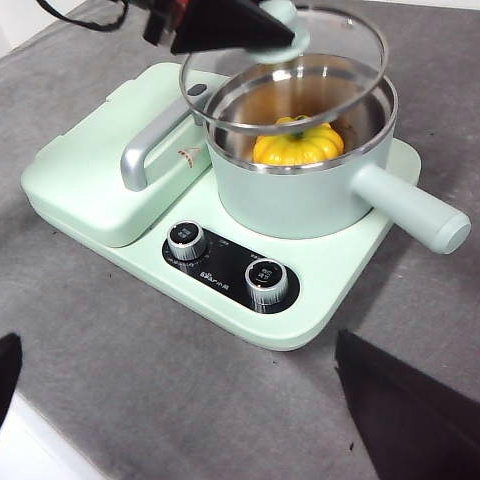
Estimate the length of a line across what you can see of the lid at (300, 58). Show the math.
Actual span ≈ 14.5 cm
Endpoints: (210, 124), (359, 17)
Span in pixels = sqrt((359 - 210)^2 + (124 - 17)^2) = 183 px
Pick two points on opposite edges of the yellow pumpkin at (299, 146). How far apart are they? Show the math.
Actual span ≈ 7.7 cm
Endpoints: (253, 156), (341, 138)
Span in pixels = sqrt((341 - 253)^2 + (156 - 138)^2) = 90 px
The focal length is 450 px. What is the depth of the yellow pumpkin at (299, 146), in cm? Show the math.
Depth = focal length * actual span / span in pixels = 450 * 7.7 / 90 = 38.5 cm
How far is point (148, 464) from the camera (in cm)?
35.8
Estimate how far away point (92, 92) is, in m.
0.753
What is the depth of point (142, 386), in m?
0.400
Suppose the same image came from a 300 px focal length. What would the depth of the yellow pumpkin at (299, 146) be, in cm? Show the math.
Depth = focal length * actual span / span in pixels = 300 * 7.7 / 90 = 25.7 cm
